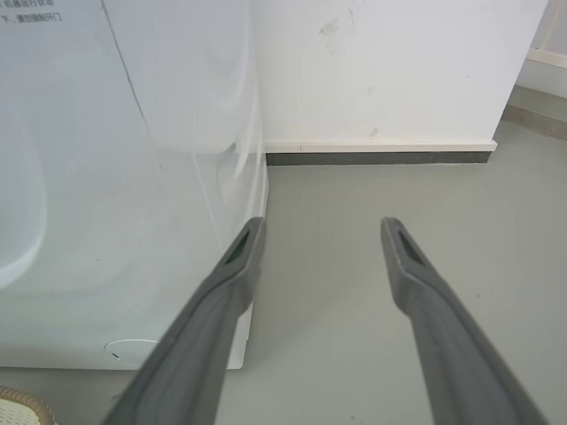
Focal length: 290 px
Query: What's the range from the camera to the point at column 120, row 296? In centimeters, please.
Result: 30.8
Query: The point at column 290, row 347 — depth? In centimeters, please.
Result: 48.7
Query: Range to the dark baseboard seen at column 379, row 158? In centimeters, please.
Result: 85.2
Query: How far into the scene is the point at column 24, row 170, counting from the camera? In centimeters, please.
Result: 22.8
